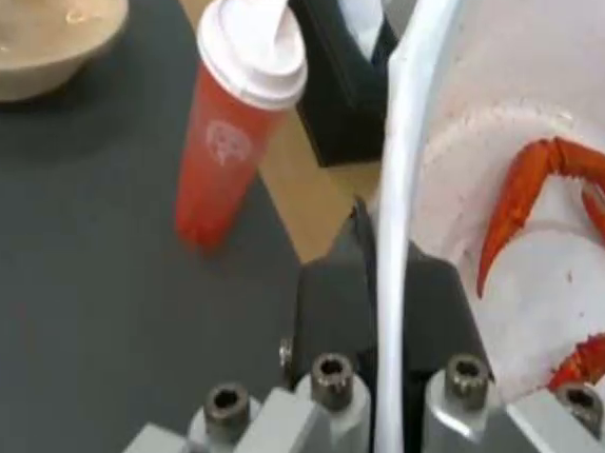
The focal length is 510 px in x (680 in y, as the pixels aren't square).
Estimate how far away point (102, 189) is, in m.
0.503
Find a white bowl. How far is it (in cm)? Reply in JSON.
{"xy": [1, 3], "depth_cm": 50.0}
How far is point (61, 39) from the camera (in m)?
0.521
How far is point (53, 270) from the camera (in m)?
0.449
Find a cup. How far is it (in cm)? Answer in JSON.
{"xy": [251, 74], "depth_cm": 37.7}
